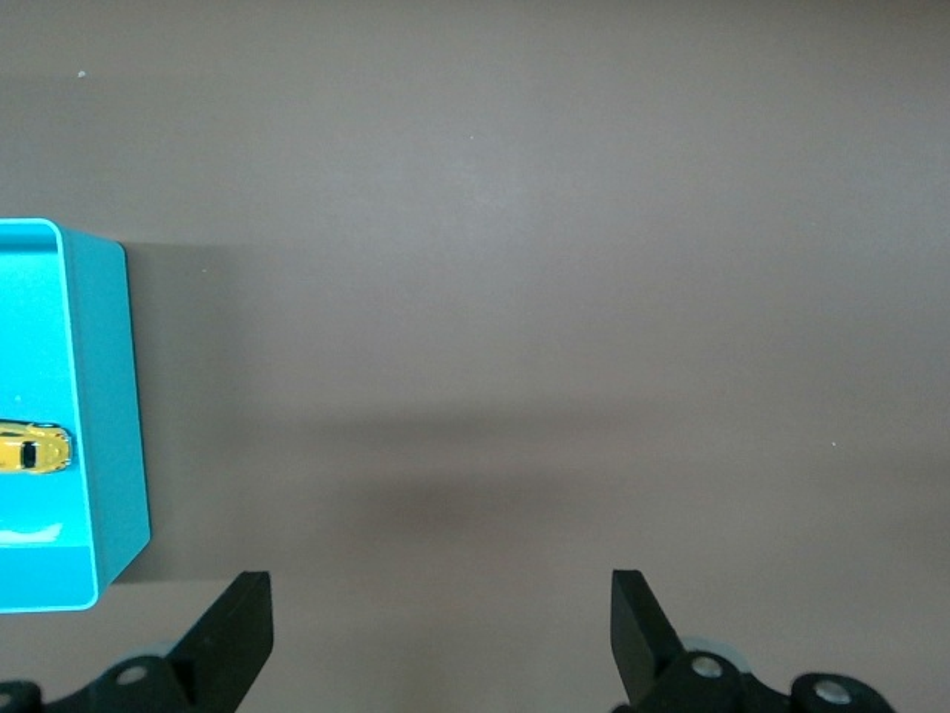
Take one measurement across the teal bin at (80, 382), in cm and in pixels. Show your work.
Real size ≈ 31.3 cm
Edge pixels: (74, 232), (74, 608)
Size in the image = 608 − 232 = 376 px
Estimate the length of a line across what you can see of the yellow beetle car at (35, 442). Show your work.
Real size ≈ 4.7 cm
Edge pixels: (35, 424), (35, 474)
Size in the image = 474 − 424 = 50 px
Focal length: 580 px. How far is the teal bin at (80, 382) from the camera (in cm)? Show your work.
Depth = focal length × real size / size in the image = 580 × 31.3 / 376 = 48.3 cm
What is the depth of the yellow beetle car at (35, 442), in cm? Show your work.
Depth = focal length × real size / size in the image = 580 × 4.7 / 50 = 54.5 cm
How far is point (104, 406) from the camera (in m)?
0.49
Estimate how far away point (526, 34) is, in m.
0.53
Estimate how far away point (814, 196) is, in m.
0.56
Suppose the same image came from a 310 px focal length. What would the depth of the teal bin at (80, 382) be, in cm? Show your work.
Depth = focal length × real size / size in the image = 310 × 31.3 / 376 = 25.8 cm
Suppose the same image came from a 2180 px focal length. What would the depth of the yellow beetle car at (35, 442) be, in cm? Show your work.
Depth = focal length × real size / size in the image = 2180 × 4.7 / 50 = 204.9 cm
